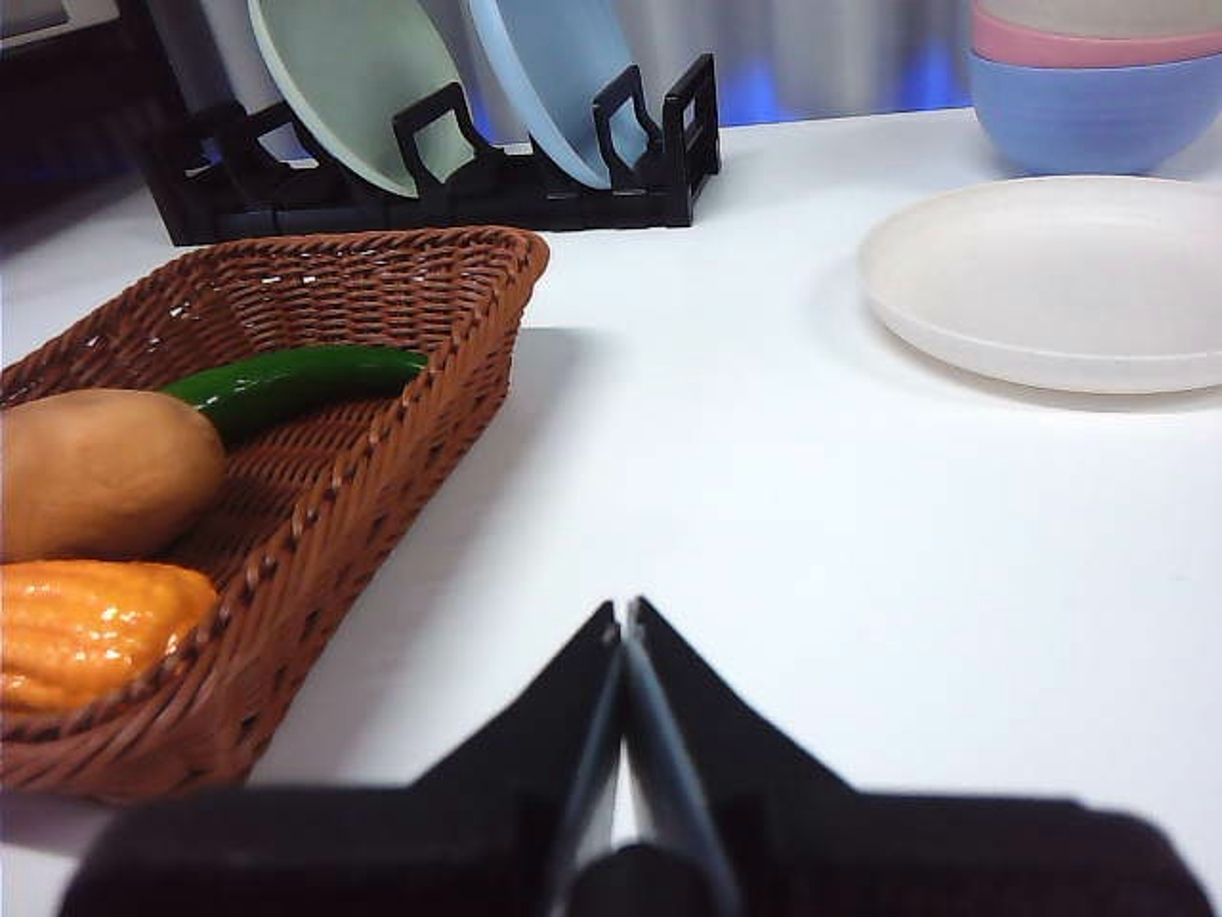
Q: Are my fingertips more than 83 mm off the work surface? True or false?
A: true
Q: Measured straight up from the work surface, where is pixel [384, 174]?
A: 47 mm
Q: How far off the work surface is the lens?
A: 200 mm
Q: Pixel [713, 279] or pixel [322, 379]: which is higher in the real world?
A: pixel [322, 379]
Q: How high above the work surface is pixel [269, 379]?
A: 42 mm
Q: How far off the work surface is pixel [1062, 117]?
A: 52 mm
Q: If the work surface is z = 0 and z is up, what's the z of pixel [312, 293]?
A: 46 mm
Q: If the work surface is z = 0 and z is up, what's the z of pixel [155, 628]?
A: 52 mm
